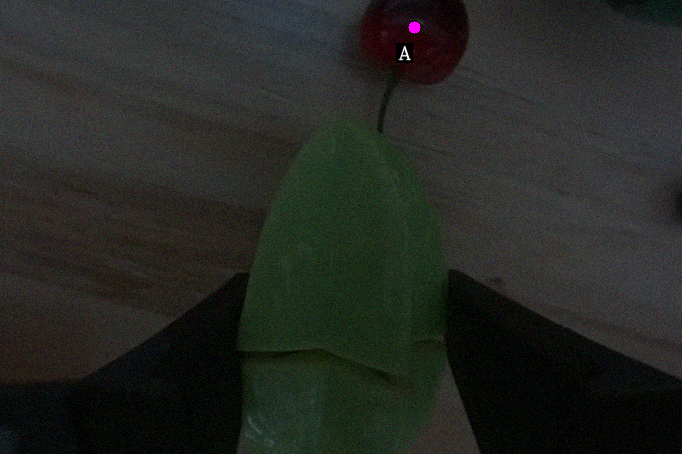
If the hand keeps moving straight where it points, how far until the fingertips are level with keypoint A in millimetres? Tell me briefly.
9 mm forward.
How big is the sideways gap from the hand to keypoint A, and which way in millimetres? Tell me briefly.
About 14 mm right, I think.
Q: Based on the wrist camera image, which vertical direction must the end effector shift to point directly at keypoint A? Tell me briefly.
Move the hand up.
